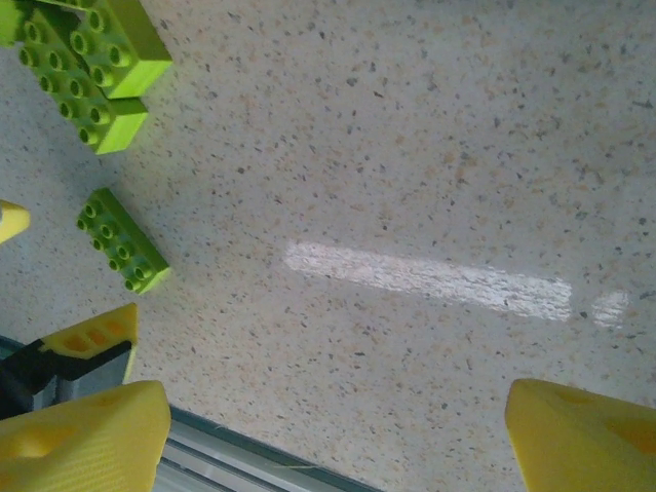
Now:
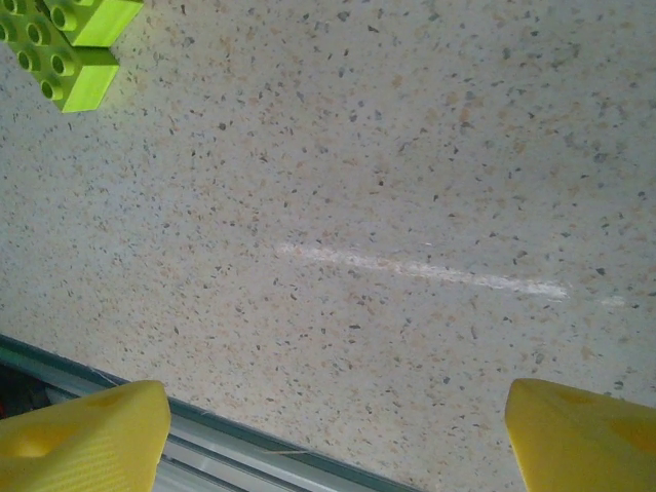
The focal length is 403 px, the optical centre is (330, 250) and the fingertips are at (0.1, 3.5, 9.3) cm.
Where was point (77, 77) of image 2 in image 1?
[111, 125]
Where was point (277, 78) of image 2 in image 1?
[292, 131]
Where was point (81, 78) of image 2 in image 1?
[114, 126]
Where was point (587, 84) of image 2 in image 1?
[568, 152]
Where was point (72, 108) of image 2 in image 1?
[105, 150]
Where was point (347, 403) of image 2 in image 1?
[352, 423]
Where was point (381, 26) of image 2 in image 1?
[385, 92]
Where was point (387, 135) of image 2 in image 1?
[391, 186]
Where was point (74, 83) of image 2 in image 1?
[108, 130]
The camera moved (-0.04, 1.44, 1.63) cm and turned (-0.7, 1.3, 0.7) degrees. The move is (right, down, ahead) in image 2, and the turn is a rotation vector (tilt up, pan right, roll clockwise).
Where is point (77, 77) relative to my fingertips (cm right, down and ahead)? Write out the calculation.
Same point in image 1: (111, 125)
Lens distortion: small
Without the rotation = (111, 125) rotated by (0.7, -1.3, -0.7) degrees = (97, 121)
Disparity in y = 121 - 77 = 44 px
Pixels from centre = 121 - 250 = -129 px
Depth = (focal length × move down - pixels from centre × move ahead) / disparity = (403 × 1.44 - (-129) × 1.63) / 44 = (580.32 - (-210.27)) / 44 = 790.59 / 44 = 18.0 cm
Right of the camera ≈ -11.4 cm
Down from the camera ≈ -7.9 cm
Offset = (right, down, depth) - fingertips = (-11.4, -7.9, 18.0) - (0.1, 3.5, 9.3) = (-11.5, -11.4, 8.7) cm
Between the fingers? no
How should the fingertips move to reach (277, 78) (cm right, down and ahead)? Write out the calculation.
Same point in image 1: (292, 131)
Lens distortion: small
Without the rotation = (292, 131) rotated by (0.7, -1.3, -0.7) degrees = (281, 126)
Disparity in y = 126 - 78 = 48 px
Pixels from centre = 126 - 250 = -124 px
Depth = (focal length × move down - pixels from centre × move ahead) / disparity = (403 × 1.44 - (-124) × 1.63) / 48 = (580.32 - (-202.12)) / 48 = 782.44 / 48 = 16.3 cm
Right of the camera = (x - centre x) × depth / focal length = (277 - 330) × 16.3 / 403 = -2.1 cm
Down from the camera = (y - centre y) × depth / focal length = (78 - 250) × 16.3 / 403 = -7.0 cm
Offset = (right, down, depth) - fingertips = (-2.1, -7.0, 16.3) - (0.1, 3.5, 9.3) = (-2.2, -10.5, 7.0) cm
Between the fingers? no
